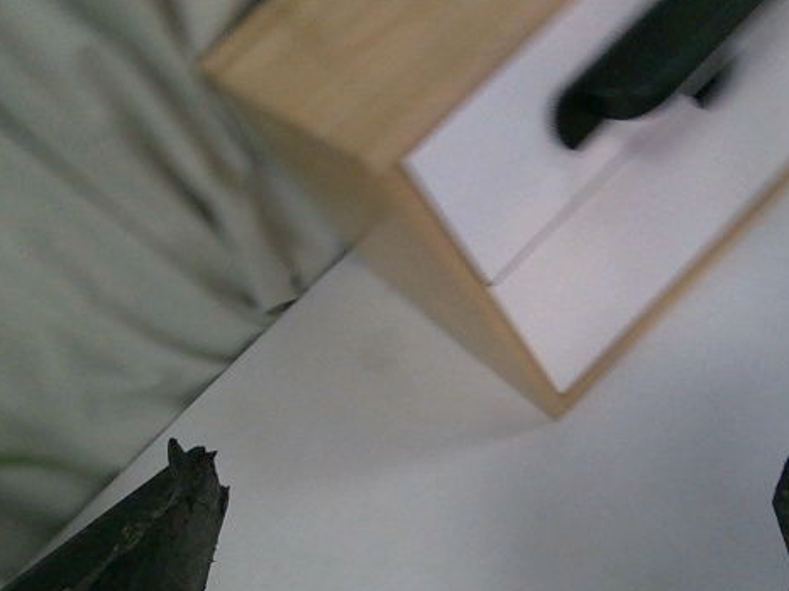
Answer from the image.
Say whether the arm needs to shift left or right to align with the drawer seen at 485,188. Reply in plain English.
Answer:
Measured against the claw, the drawer seen at 485,188 lies right.
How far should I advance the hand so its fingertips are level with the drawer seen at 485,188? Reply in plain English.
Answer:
The remaining forward travel before the fingers are even with the drawer seen at 485,188 is 210 millimeters.
